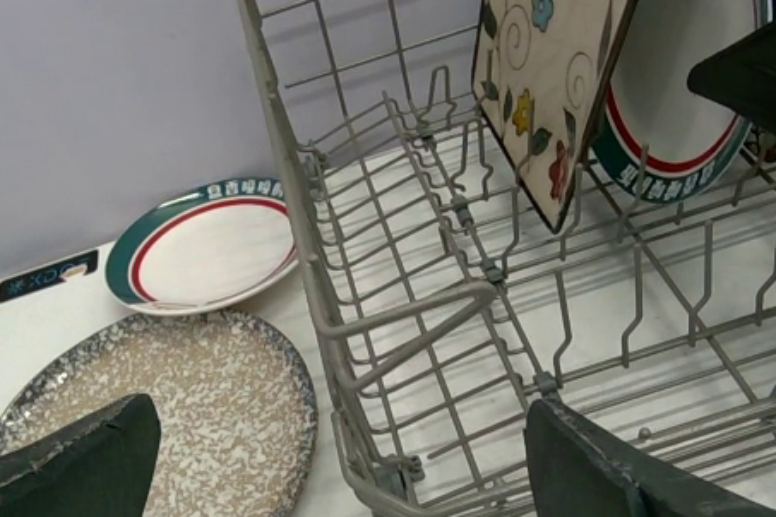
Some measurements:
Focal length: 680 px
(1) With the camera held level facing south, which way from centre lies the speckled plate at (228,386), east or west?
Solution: east
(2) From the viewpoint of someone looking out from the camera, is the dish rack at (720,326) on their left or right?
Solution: right
